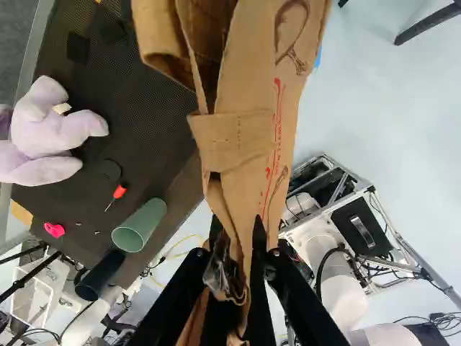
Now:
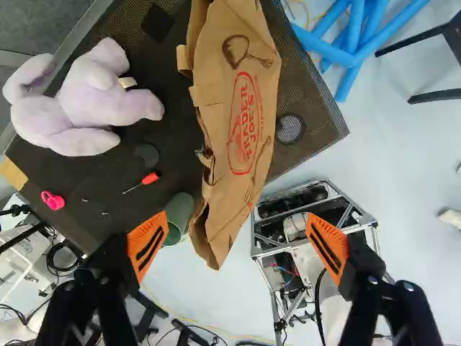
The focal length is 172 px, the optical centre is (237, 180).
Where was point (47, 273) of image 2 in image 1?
[77, 297]
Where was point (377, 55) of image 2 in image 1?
[340, 5]
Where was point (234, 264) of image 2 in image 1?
hidden
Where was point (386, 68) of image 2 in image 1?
[356, 16]
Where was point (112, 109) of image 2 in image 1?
[54, 136]
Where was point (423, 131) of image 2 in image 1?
[423, 71]
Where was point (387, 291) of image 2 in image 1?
on the gripper
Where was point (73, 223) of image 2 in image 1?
[77, 246]
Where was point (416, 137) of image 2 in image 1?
[417, 80]
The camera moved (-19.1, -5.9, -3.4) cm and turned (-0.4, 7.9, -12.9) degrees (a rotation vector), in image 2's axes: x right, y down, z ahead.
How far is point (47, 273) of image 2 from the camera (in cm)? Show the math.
Match in image 1: (77, 297)
Lens distortion: too large to triangulate
Estimated depth ≈ 88.3 cm
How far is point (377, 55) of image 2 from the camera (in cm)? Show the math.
Match in image 1: (340, 5)
Lens distortion: too large to triangulate
Estimated depth ≈ 91.3 cm
